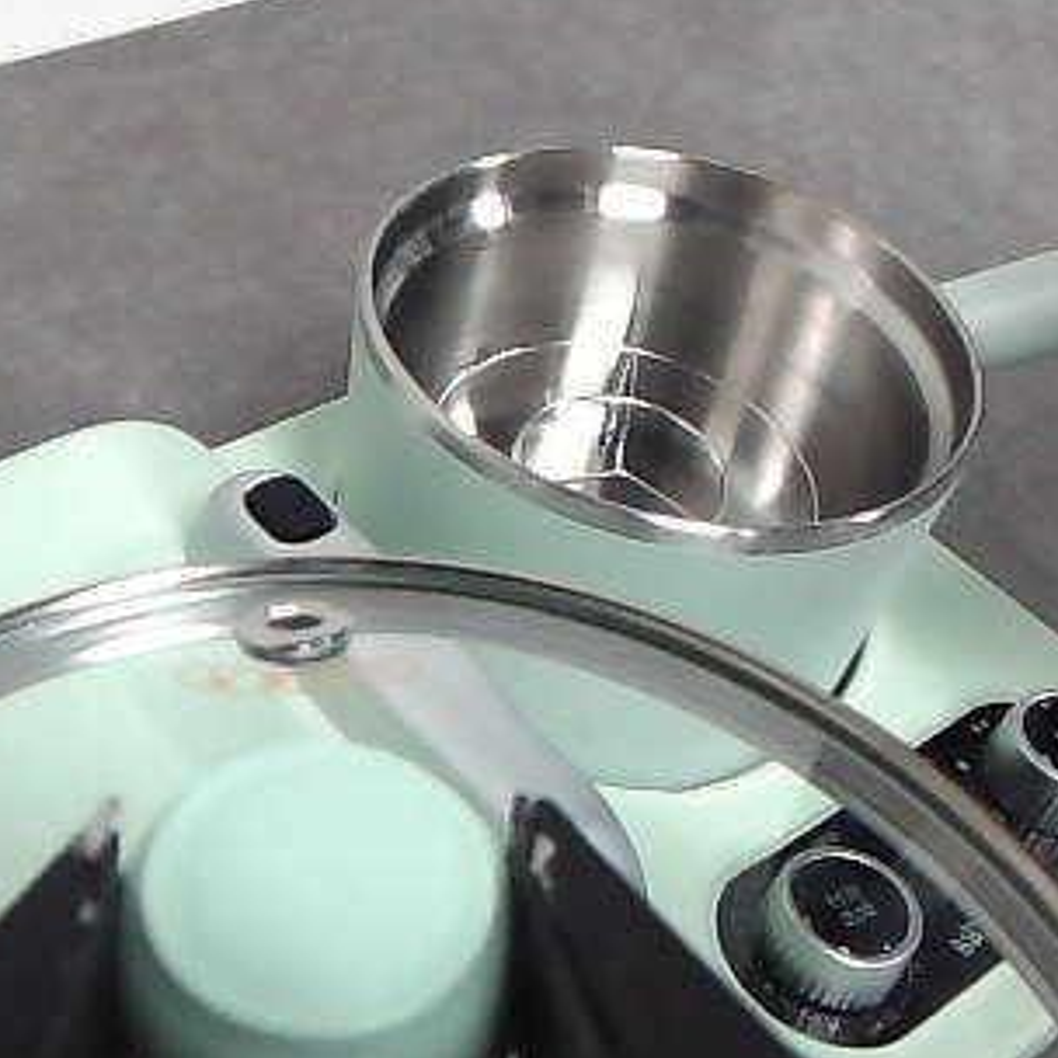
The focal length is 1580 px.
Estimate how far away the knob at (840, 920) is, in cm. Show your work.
Actual size ≈ 3.6 cm
Opposite edges: (812, 1005), (863, 853)
Size in the image = √((863 - 812)² + (1005 - 853)²) = 160 px
Depth = focal length × actual size / size in the image = 1580 × 3.6 / 160 = 35.5 cm
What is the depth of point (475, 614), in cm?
18.5
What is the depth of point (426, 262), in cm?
43.0
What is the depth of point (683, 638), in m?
0.176
